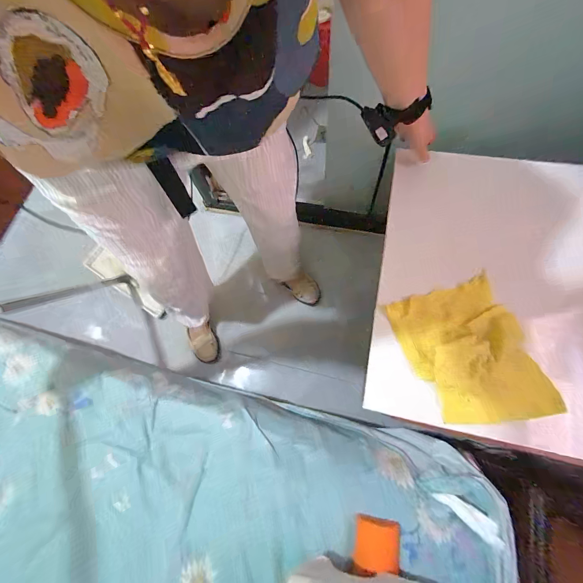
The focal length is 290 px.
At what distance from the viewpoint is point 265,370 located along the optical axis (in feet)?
3.54

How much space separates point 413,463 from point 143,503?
52.8 centimetres

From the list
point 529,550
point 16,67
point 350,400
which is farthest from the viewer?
point 350,400

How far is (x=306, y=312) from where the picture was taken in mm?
1157

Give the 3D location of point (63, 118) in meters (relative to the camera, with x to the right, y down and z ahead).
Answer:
(-0.151, -0.114, 0.194)

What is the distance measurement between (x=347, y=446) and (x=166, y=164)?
2.069 ft

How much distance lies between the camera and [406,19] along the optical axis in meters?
0.33

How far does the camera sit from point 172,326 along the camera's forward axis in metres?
1.16

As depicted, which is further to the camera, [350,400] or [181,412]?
[350,400]

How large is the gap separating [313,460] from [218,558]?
0.745 ft

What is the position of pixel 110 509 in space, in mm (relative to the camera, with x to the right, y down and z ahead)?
(-345, 415, 559)

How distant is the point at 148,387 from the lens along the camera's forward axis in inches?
26.28

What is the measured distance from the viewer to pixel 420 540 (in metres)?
0.49

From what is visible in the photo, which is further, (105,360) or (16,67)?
(105,360)

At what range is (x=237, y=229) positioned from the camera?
1186 mm

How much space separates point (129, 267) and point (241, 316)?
479 millimetres

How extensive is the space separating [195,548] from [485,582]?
472 mm

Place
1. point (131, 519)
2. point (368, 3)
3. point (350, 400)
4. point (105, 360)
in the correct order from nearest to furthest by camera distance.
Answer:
point (368, 3), point (131, 519), point (105, 360), point (350, 400)

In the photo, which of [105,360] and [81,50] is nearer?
[81,50]

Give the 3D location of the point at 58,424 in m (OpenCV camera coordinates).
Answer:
(-0.509, 0.290, 0.641)

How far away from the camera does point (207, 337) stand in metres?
1.05

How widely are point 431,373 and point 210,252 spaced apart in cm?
91.6

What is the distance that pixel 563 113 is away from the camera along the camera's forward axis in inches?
20.06
